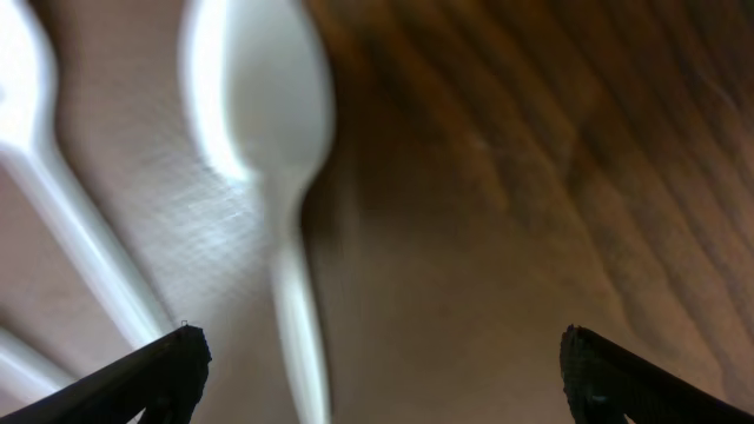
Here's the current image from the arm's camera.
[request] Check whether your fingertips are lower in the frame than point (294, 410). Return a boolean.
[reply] False.
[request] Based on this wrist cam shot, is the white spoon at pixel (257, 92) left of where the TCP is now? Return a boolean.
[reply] True
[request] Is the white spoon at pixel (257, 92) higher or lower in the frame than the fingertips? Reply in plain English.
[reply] The white spoon at pixel (257, 92) is higher in the frame.
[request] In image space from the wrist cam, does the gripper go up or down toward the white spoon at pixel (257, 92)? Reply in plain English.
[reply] Move up in the image.
